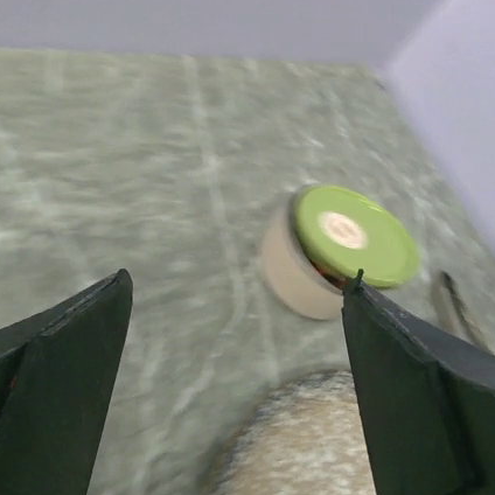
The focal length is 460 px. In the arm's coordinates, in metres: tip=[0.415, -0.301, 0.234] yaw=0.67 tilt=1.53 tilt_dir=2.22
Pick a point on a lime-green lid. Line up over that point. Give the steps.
Lime-green lid: at (347, 234)
Where the gripper would land: (101, 428)
Offset right in the picture: about 0.157 m
Offset up in the picture: about 0.159 m
Picture right, in the arm's axes = (cos(yaw), sin(yaw)) = (cos(0.67), sin(0.67)) = (0.784, 0.621)
Picture up, in the arm's axes = (-sin(yaw), cos(yaw)) = (-0.621, 0.784)
Move = offset right * picture right + offset up * picture up = 0.157 * (0.784, 0.621) + 0.159 * (-0.621, 0.784) = (0.024, 0.222) m
Goal = tip + move = (0.415, -0.301) + (0.024, 0.222) = (0.439, -0.079) m
Distance to move = sqrt(0.024^2 + 0.222^2) = 0.223 m
Lined up before the move (within 0.02 m)? 0.223 >= 0.02, so no
